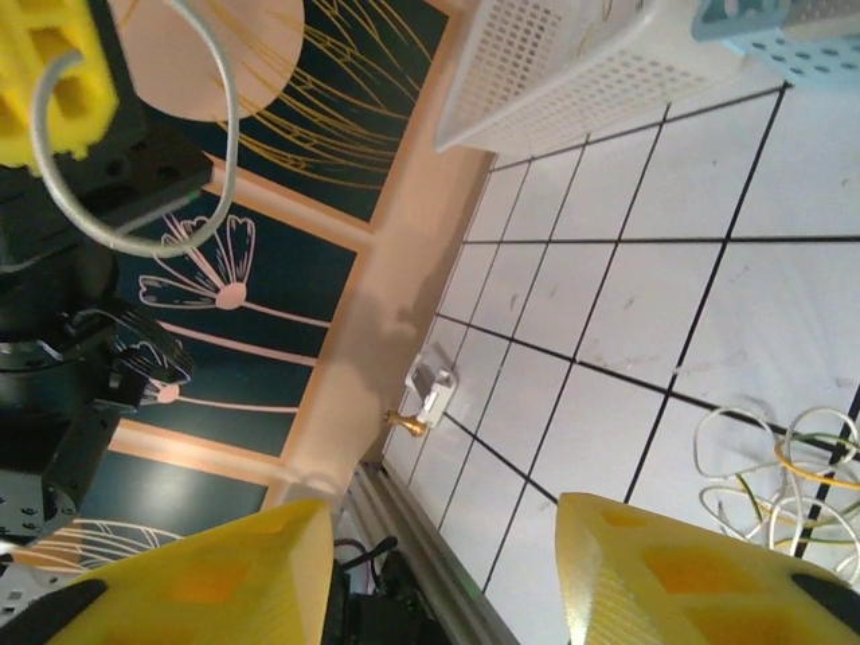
### If this photo were rotated 180 degrees, would the blue basket seen at [754, 32] end up left of centre?
(1) yes
(2) no
(1) yes

### If the two vertical halves of the frame changed places, would the part of the blue basket seen at [754, 32] be found to the left of the centre line?
(1) no
(2) yes
(2) yes

